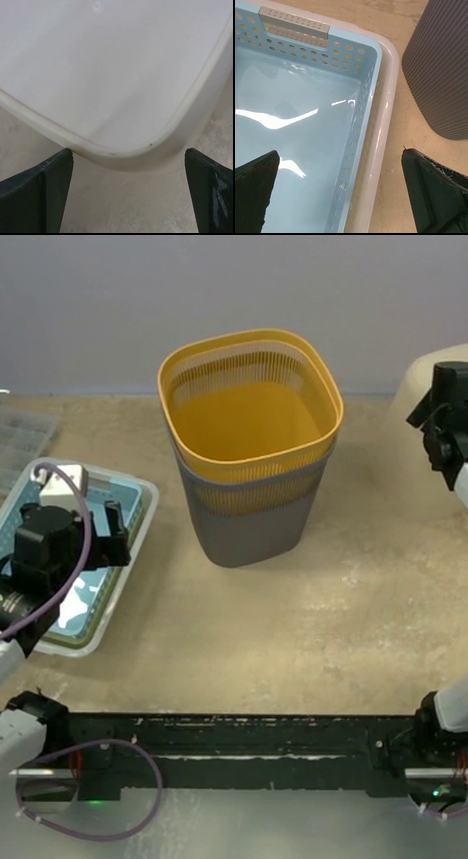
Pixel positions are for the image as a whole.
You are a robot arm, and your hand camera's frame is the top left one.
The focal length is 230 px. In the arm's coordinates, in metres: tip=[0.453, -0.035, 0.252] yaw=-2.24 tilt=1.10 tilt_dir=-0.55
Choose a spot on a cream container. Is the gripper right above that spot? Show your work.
Cream container: at (104, 68)
Going straight down, the gripper lands at: (128, 153)
Gap right in the image ≈ -0.013 m
Gap up in the image ≈ 0.053 m
Image right, in the arm's axes = (cos(yaw), sin(yaw)) = (cos(-2.24), sin(-2.24)) = (-0.620, -0.784)
Image up, in the arm's axes = (-sin(yaw), cos(yaw)) = (0.784, -0.620)
Move = gap right × image right + gap up × image up = -0.013 × (-0.620, -0.784) + 0.053 × (0.784, -0.620) = (0.050, -0.023) m
New position = tip + move = (0.453, -0.035) + (0.050, -0.023) = (0.503, -0.058) m
Distance to move = √(0.050² + (-0.023)²) = 0.055 m
Lined up (within 0.02 m)? 0.055 ≥ 0.02, so no
